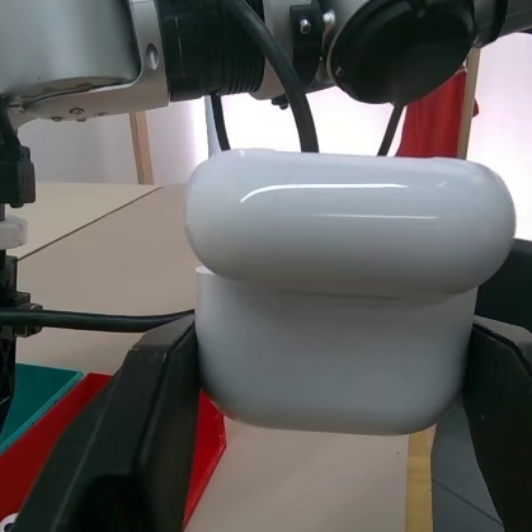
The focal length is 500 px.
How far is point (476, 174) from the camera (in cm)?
7.1
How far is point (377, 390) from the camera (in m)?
0.088
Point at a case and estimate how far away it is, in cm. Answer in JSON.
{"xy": [345, 286], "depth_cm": 7.6}
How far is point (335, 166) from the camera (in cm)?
7.2
